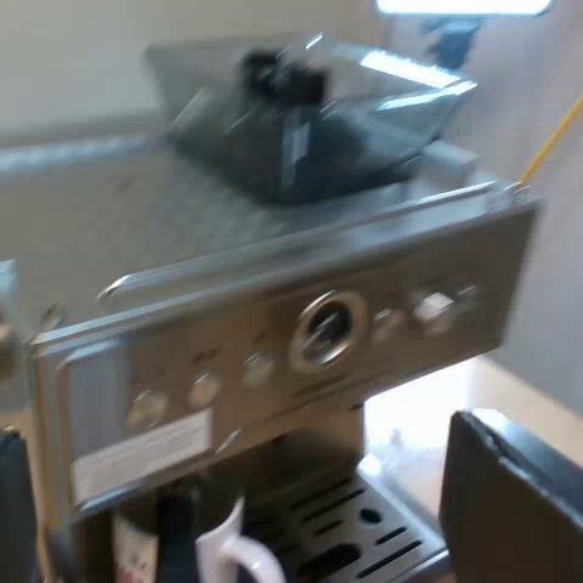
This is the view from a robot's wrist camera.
Prompt: Roughly how far is the espresso machine at (173, 327) from the white sticker at (129, 460) in the actual scene? [cm] Leave out the unit.
Response: 6.8

Prompt: Need depth of the espresso machine from the camera. [cm] Leave out the unit.
Response: 31.9

Prompt: What is the length of the white sticker at (129, 460) at its widest or tallest, whichever is longer? [cm] Leave out the unit.
Response: 7.1

